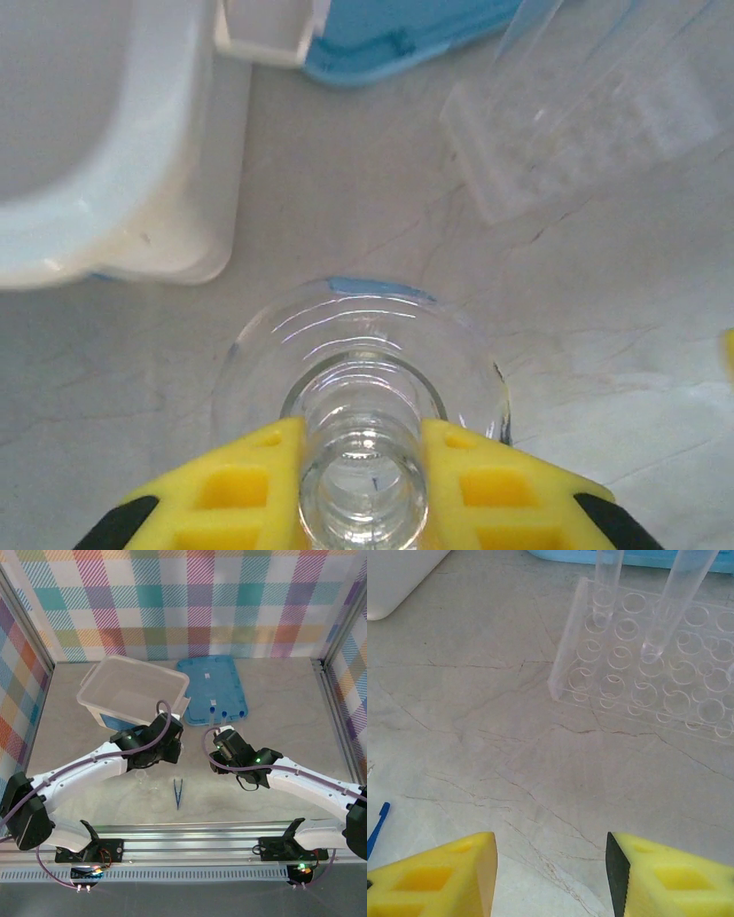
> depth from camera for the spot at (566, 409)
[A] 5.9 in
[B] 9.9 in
B
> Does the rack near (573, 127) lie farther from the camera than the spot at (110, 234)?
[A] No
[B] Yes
B
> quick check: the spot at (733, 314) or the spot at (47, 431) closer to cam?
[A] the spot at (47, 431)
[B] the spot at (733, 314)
A
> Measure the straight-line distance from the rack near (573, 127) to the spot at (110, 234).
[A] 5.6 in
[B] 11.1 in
B
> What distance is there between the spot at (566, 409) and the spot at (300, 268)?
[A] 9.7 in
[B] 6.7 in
B
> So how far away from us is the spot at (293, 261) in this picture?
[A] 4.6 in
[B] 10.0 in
B
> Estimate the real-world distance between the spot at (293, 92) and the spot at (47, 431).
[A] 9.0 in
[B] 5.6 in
A
